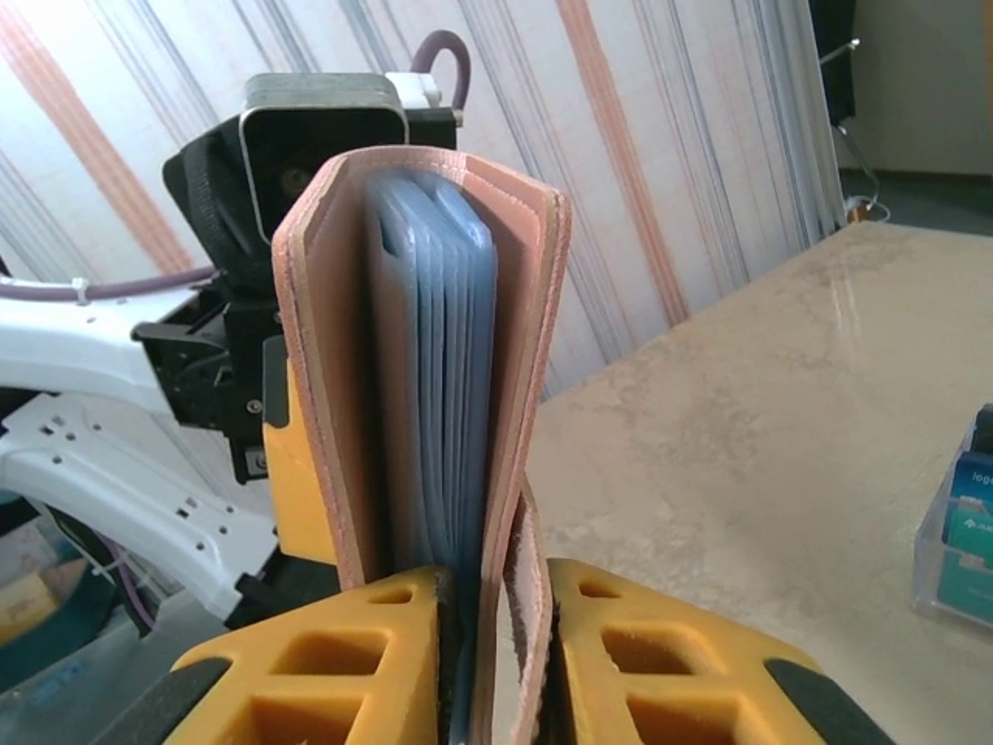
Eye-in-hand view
- How much do the fingers need to go left or right to get in line with the wallet?
- left 21 millimetres
- you need to point at the wallet - up or down in your camera picture?
- up
- How far off is the wallet from whoever took this picture?
- roughly 72 millimetres
